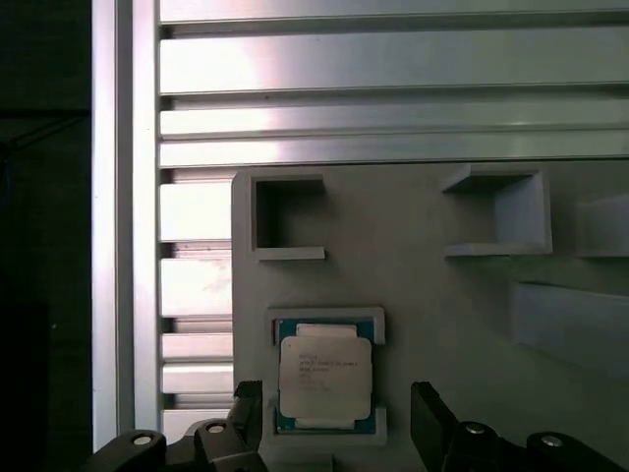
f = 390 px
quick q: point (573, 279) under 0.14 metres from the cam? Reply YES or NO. NO
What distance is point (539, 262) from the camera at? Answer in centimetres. about 19.8 centimetres
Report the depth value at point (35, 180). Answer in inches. about 42.2 inches
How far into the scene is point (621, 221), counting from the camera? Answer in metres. about 0.171 metres
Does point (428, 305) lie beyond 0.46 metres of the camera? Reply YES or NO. NO
